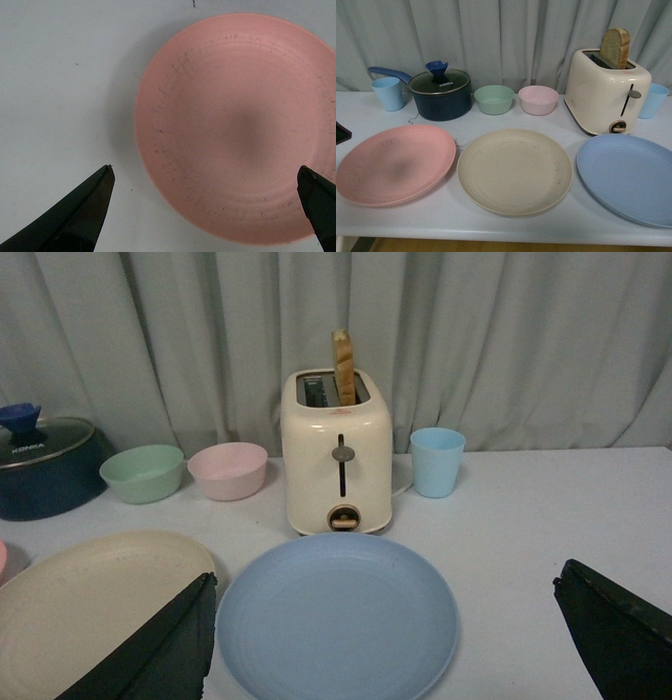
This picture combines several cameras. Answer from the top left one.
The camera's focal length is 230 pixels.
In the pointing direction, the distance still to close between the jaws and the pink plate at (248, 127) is 11.8 cm.
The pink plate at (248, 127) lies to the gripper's right.
